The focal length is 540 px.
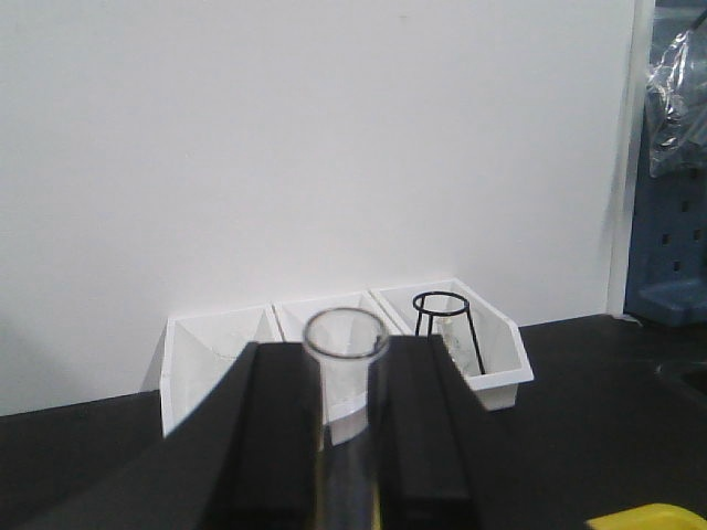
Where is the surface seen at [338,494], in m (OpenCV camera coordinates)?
(0.000, 0.046, 0.099)

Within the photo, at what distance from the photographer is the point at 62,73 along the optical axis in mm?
701

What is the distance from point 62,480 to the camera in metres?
0.665

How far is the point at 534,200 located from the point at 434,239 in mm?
187

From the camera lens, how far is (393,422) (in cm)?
8.6

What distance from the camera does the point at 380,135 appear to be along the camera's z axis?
2.727 ft

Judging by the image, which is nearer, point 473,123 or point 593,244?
point 473,123

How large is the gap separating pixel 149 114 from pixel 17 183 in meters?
0.193

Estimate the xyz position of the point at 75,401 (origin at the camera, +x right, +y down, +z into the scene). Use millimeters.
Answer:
(-395, 239, 825)

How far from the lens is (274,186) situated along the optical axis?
811 millimetres

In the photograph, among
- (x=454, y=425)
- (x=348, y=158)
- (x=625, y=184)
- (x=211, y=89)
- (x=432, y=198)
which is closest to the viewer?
(x=454, y=425)

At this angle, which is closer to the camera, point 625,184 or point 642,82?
point 642,82

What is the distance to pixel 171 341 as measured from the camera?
2.484ft

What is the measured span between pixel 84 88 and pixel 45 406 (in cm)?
46.6

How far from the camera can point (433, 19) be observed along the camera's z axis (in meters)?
0.801

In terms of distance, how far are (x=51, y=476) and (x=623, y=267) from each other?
3.148 ft

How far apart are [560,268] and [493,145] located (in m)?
0.273

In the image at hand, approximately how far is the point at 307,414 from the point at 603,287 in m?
1.055

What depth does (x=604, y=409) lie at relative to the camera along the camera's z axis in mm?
752

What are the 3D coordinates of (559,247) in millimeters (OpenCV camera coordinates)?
(389, 11, 974)

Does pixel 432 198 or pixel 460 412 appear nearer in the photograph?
pixel 460 412

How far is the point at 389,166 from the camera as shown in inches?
33.41

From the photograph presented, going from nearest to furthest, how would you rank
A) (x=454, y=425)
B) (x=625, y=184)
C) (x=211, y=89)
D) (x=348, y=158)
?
(x=454, y=425)
(x=211, y=89)
(x=348, y=158)
(x=625, y=184)
